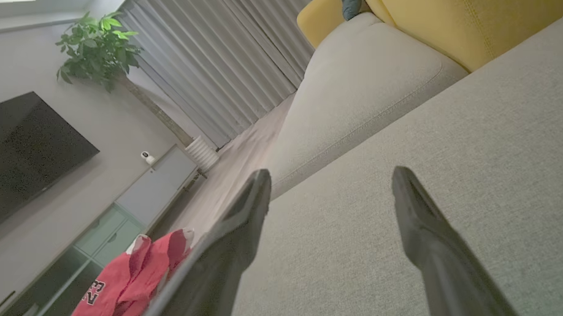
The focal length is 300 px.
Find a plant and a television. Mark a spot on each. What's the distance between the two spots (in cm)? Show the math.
Plant: at (97, 46), depth: about 294.5 cm
Television: at (2, 160), depth: about 206.8 cm
Offset in the image plane: about 112.0 cm
Depth offset = 294.5 - 206.8 = 87.7 cm
Total distance = sqrt(offset in the image plane^2 + depth offset^2) = sqrt(112.0^2 + 87.7^2) = 142.3 cm
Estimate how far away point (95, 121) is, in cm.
295.4
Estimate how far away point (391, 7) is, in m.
1.223
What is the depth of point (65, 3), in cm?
313.5
